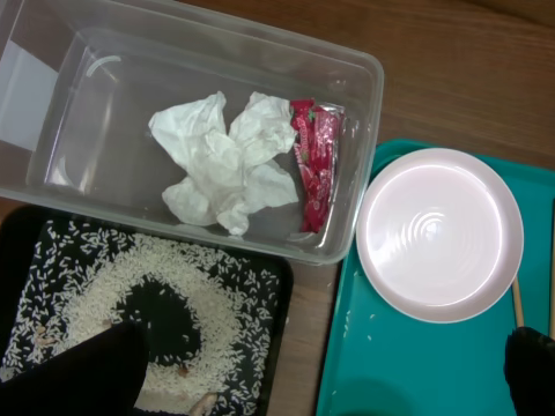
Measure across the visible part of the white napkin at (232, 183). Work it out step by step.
Actual span ≈ 14.6 cm
Edge pixels: (216, 95), (242, 234)
Apparent span = √((242 - 216)² + (234 - 95)²) = 141 px
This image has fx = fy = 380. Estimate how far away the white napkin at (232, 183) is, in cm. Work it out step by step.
Distance = focal length × actual span / apparent span = 380 × 14.6 / 141 = 39.3 cm
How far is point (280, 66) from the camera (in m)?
0.376
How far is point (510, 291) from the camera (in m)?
0.424
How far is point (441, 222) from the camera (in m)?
0.421
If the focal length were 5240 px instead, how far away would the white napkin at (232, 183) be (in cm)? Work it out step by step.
Distance = focal length × actual span / apparent span = 5240 × 14.6 / 141 = 542.6 cm
